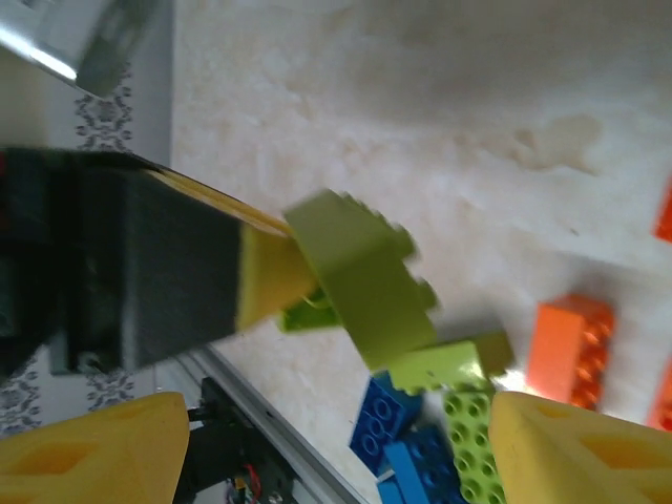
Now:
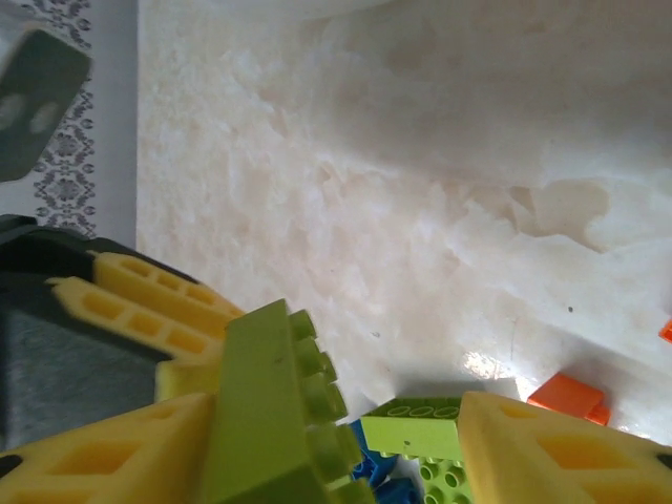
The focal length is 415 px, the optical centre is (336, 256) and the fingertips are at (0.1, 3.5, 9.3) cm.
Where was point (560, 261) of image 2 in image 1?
[562, 190]
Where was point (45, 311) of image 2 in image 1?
[150, 181]
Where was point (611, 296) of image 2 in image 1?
[610, 214]
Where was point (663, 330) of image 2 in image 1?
[654, 229]
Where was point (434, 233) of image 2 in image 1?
[448, 185]
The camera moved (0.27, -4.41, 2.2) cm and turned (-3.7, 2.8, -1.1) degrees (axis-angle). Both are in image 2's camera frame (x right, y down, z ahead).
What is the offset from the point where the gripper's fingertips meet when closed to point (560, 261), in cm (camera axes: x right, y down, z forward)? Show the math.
Match in image 1: (562, 190)
Lens distortion: small
Without the rotation = (562, 190) rotated by (3.7, -2.8, 1.1) degrees = (540, 168)
Parallax in y = 168 - 261 = -93 px
Pixels from centre = 168 - 256 = -88 px
Depth = (focal length · move down - pixels from centre · move ahead) / parallax = (415 · (-4.41) - (-88) · 2.2) / (-93) = (-1830.15 - (-193.6)) / (-93) = -1636.55 / (-93) = 17.6 cm
Right of the camera = (x - centre x) · depth / focal length = (560 - 336) · 17.6 / 415 = 9.5 cm
Down from the camera = (y - centre y) · depth / focal length = (261 - 256) · 17.6 / 415 = 0.2 cm
From the fingertips = (right, down, depth) - fingertips = (9.5, 0.2, 17.6) - (0.1, 3.5, 9.3) = (9.4, -3.3, 8.3) cm
If I closed now, would that point be between the fingertips? no
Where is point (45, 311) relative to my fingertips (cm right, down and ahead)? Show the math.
Match in image 1: (150, 181)
Lens distortion: small
Without the rotation = (150, 181) rotated by (3.7, -2.8, 1.1) degrees = (124, 147)
Parallax in y = 147 - 311 = -164 px
Pixels from centre = 147 - 256 = -109 px
Depth = (focal length · move down - pixels from centre · move ahead) / parallax = (415 · (-4.41) - (-109) · 2.2) / (-164) = (-1830.15 - (-239.8)) / (-164) = -1590.35 / (-164) = 9.7 cm
Right of the camera = (x - centre x) · depth / focal length = (45 - 336) · 9.7 / 415 = -6.8 cm
Down from the camera = (y - centre y) · depth / focal length = (311 - 256) · 9.7 / 415 = 1.3 cm
From the fingertips = (right, down, depth) - fingertips = (-6.8, 1.3, 9.7) - (0.1, 3.5, 9.3) = (-6.9, -2.2, 0.4) cm
If I closed now, would that point be between the fingertips? no
